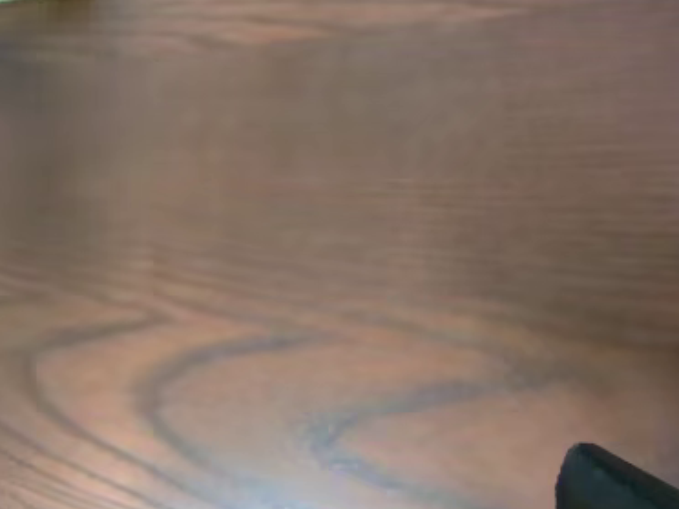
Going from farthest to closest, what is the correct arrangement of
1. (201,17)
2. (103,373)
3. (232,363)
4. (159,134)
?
(201,17) > (159,134) > (103,373) > (232,363)

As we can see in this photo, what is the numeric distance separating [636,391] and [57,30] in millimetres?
447

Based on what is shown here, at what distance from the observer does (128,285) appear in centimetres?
32.7

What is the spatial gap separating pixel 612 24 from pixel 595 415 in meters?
0.180

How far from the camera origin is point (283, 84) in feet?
1.130

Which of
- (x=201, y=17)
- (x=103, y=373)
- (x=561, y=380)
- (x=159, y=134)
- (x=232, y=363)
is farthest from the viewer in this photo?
(x=201, y=17)

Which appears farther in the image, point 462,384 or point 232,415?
point 232,415

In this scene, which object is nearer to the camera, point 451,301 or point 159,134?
point 451,301

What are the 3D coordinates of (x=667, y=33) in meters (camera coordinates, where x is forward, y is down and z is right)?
(0.284, -0.098, 0.144)

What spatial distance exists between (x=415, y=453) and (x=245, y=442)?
7.9cm

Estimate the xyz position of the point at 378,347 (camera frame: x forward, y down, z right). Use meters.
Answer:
(0.270, 0.042, 0.017)

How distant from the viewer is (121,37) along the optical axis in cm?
40.8

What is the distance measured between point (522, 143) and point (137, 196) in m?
0.216

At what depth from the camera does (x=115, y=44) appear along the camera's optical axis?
40.8cm

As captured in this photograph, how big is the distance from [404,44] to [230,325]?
176 millimetres

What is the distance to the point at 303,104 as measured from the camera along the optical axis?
0.334 metres

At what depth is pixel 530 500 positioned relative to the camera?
23.0 cm

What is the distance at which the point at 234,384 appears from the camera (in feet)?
0.933

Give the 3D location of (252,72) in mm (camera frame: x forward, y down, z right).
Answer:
(355, -110, -53)

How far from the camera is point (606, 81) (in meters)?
0.284

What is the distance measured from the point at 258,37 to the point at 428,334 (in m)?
0.215

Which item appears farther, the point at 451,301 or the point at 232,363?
the point at 232,363

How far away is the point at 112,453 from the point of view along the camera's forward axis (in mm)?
291
